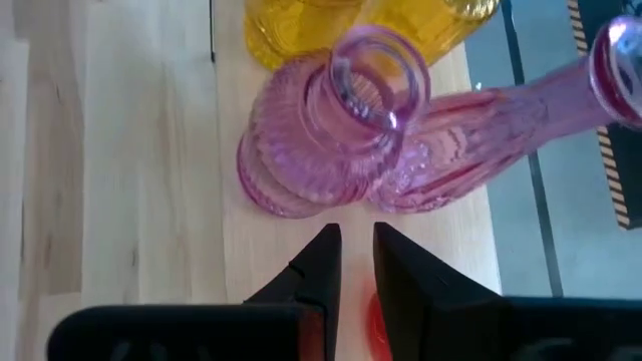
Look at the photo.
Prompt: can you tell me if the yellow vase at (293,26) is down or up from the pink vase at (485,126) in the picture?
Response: Up.

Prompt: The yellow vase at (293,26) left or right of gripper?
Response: Left.

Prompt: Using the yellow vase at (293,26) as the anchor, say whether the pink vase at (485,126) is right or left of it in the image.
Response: Right.

